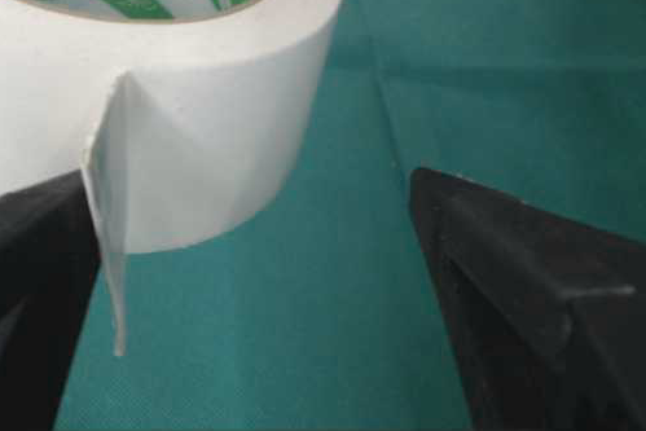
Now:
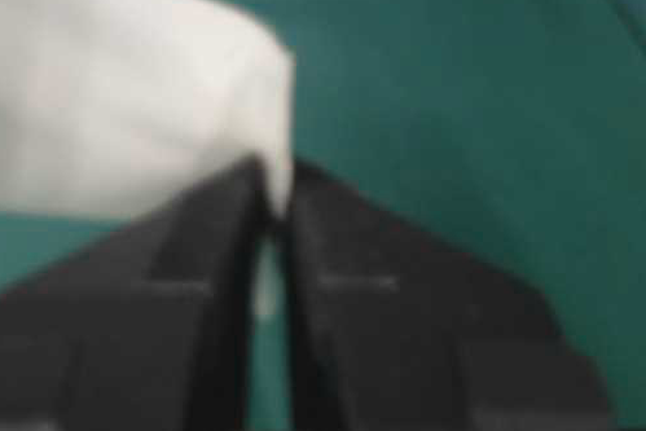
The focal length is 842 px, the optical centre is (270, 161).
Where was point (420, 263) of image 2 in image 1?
on the gripper
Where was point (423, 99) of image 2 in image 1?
[608, 203]
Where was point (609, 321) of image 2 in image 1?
out of view
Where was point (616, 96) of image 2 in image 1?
out of view
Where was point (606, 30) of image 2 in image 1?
out of view
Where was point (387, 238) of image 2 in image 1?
on the gripper
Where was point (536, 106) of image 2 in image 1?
out of view
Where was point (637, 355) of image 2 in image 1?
out of view
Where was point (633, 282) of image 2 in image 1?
out of view
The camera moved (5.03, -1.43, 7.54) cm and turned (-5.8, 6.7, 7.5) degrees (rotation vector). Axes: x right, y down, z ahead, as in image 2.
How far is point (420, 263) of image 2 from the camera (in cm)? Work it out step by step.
Match in image 1: it moves with the camera, so can't triangulate
Estimated depth ≈ 8.9 cm
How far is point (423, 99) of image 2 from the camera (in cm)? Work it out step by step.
Match in image 1: (608, 203)
Lens distortion: small
With the camera's turn undone = (608, 203) rotated by (5.8, -6.7, -7.5) degrees = (496, 81)
Shift in x = 496 - 423 = 73 px
Pixels from centre = 496 - 270 = 226 px
Depth = (focal length × move right - pixels from centre × move ahead) / shift = (842 × 5.03 - 226 × 7.54) / 73 = (4235.26 - 1704.04) / 73 = 2531.22 / 73 = 34.7 cm
